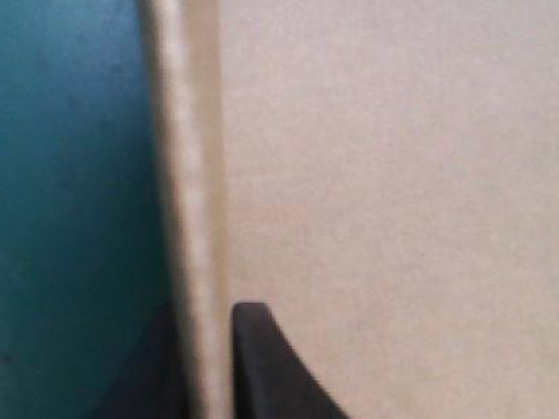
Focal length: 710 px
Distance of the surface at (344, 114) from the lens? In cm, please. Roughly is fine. 20 cm
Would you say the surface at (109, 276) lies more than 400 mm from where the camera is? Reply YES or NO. NO
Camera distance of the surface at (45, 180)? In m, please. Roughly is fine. 0.19 m
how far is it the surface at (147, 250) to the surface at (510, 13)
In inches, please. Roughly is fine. 5 in
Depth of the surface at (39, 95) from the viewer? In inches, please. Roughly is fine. 7 in
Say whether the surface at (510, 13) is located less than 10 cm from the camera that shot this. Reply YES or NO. NO
